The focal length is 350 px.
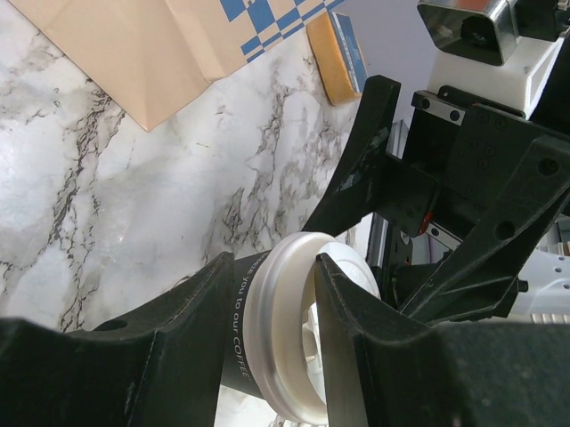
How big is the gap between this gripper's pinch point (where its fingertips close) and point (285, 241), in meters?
0.016

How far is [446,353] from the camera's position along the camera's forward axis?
33 millimetres

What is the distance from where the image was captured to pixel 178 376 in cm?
7.1

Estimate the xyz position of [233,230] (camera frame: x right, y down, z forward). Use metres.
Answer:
(-0.043, 0.011, 0.280)

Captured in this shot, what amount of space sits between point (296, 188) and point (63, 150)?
210mm

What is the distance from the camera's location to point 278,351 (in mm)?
136

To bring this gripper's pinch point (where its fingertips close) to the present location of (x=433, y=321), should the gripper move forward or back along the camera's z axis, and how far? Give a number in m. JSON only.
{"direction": "forward", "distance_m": 0.043}

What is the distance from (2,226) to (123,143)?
0.268 ft

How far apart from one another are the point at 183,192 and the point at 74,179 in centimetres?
7.2

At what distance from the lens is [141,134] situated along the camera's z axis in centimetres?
23.1

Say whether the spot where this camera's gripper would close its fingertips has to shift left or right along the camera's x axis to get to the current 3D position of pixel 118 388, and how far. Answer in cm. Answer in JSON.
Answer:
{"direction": "left", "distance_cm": 1.9}

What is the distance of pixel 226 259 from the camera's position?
0.436 feet

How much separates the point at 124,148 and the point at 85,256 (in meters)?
0.072

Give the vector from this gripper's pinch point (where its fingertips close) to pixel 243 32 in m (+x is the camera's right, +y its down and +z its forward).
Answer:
(-0.014, -0.105, 0.013)

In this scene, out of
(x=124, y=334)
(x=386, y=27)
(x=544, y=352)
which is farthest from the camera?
(x=386, y=27)

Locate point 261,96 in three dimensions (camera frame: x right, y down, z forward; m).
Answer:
(-0.025, -0.117, 0.336)

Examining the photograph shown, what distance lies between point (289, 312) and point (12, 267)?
13.7 centimetres

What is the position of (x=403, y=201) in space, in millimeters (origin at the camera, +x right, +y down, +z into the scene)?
(81, -11, 243)

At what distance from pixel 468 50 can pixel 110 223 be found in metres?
0.221

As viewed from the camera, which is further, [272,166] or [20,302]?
[272,166]

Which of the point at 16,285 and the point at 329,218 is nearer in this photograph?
the point at 16,285

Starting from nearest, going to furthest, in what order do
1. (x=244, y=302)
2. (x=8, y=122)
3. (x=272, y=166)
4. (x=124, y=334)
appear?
(x=124, y=334) → (x=244, y=302) → (x=8, y=122) → (x=272, y=166)

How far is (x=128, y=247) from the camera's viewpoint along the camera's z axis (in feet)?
0.695

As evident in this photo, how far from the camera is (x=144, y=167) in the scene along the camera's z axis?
229mm

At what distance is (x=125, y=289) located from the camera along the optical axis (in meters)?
0.206

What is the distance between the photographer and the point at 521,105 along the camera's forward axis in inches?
6.90

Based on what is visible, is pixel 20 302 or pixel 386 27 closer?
pixel 20 302
